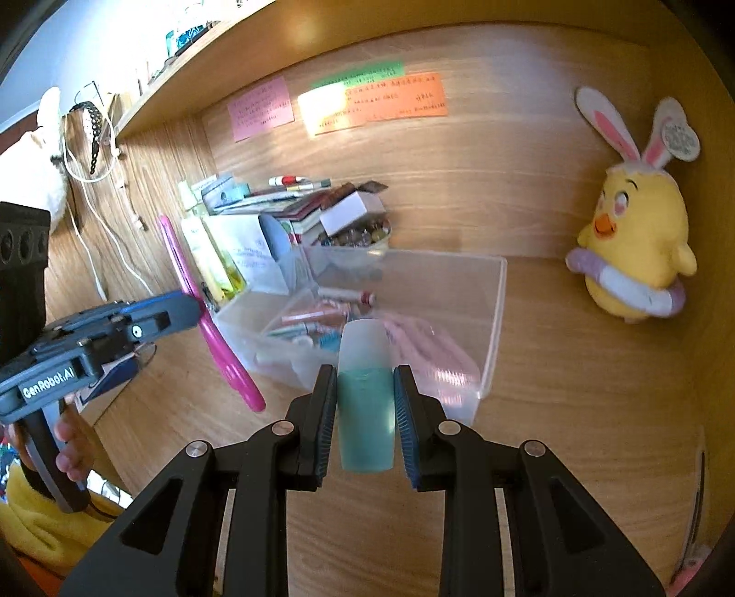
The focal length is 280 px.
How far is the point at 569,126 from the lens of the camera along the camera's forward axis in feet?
0.76

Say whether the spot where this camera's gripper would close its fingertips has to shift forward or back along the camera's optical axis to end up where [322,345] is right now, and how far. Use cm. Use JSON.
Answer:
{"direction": "forward", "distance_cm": 9.5}

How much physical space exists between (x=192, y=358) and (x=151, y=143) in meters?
0.39

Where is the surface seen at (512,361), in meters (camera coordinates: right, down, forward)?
(0.142, 0.053, 0.238)

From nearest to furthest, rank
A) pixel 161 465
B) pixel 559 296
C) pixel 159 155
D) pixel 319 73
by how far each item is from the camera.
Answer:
pixel 161 465 < pixel 559 296 < pixel 319 73 < pixel 159 155

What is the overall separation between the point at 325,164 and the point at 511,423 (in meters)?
0.43

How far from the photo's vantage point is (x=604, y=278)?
0.19 m

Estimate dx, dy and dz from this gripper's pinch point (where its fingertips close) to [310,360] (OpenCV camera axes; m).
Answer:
(-0.040, 0.005, 0.081)

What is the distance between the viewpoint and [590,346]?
220mm

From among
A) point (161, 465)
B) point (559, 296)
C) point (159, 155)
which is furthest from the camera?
point (159, 155)

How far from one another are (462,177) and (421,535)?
15.77 inches

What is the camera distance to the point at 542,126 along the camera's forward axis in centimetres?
25.1

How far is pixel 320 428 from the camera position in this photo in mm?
80

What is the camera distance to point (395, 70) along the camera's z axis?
0.28 m

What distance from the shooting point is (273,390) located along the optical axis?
0.896 feet

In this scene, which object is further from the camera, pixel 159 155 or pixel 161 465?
pixel 159 155

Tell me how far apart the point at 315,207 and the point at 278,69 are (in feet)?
0.80

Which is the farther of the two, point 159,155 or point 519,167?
point 159,155

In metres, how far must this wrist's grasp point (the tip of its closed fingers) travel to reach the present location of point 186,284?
0.12

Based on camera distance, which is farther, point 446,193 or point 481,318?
point 446,193

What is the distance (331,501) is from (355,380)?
12.9 centimetres

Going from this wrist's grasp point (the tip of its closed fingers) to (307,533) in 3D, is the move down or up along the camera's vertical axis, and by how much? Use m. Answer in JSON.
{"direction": "down", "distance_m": 0.126}

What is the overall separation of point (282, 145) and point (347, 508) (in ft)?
1.66

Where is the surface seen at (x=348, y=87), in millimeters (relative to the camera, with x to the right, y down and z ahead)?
(-20, -312, 317)

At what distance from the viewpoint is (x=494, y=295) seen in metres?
0.27

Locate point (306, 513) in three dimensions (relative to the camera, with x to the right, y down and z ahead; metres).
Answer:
(-0.041, 0.153, 0.165)

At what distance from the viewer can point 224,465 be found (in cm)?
6.4
